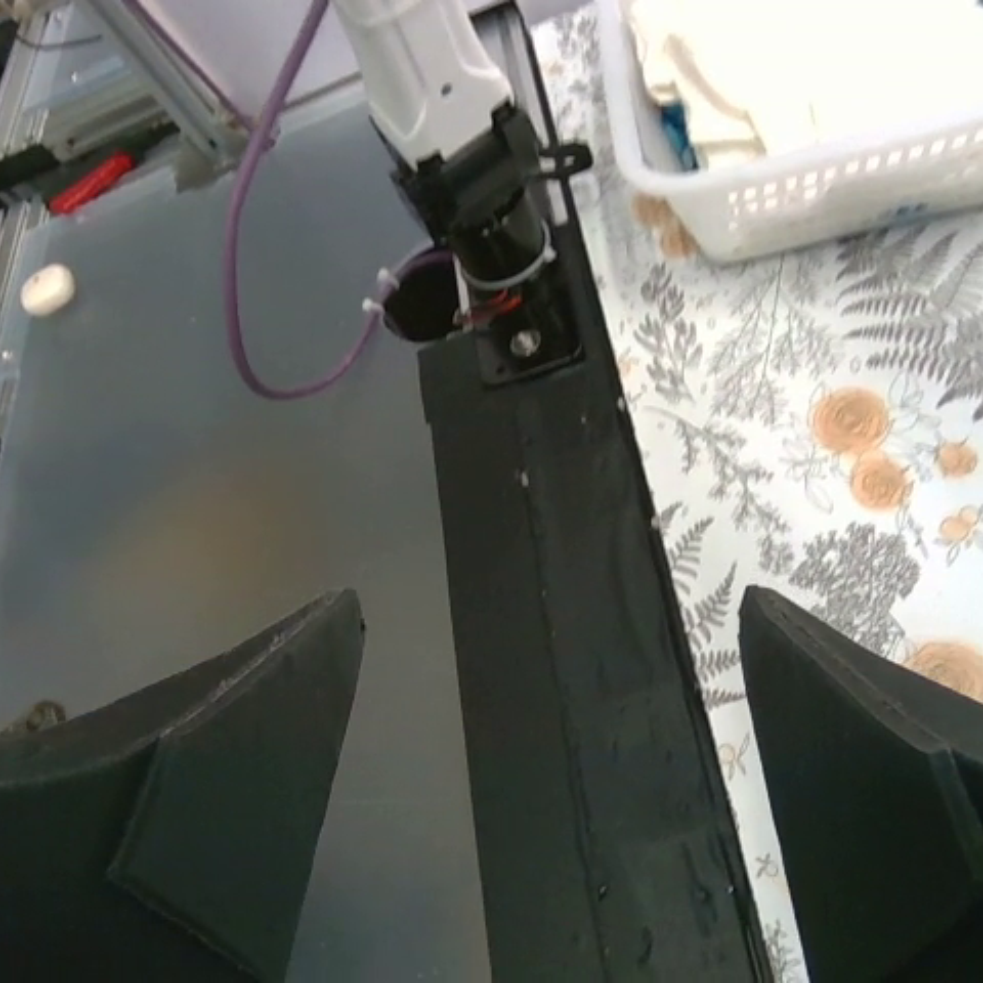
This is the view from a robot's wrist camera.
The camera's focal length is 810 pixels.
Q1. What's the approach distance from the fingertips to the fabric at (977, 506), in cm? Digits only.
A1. 16.9

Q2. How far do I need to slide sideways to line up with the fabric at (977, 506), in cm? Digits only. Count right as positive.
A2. 20.6

